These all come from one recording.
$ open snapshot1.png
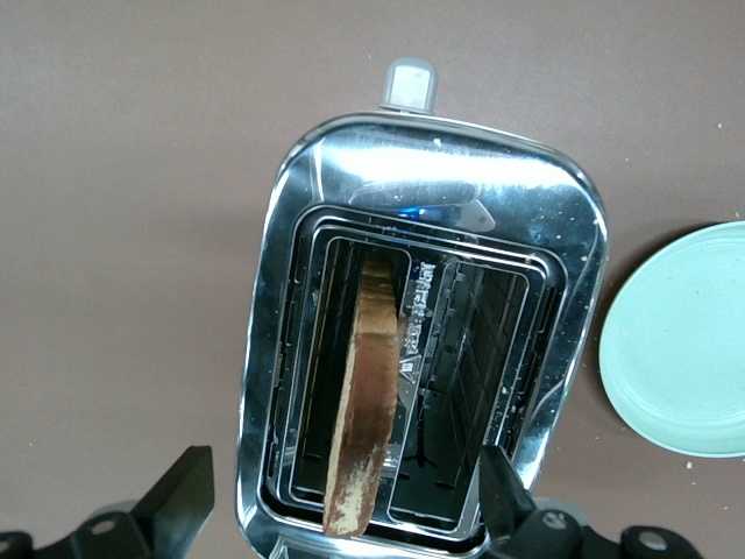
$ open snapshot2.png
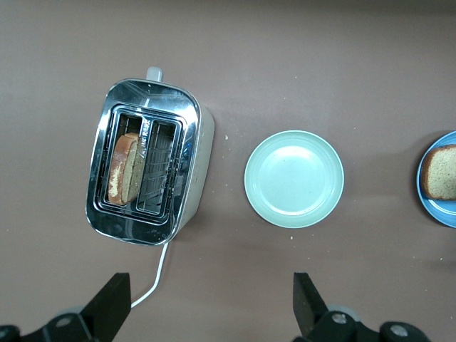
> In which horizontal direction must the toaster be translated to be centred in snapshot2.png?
right
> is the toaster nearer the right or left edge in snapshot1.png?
right
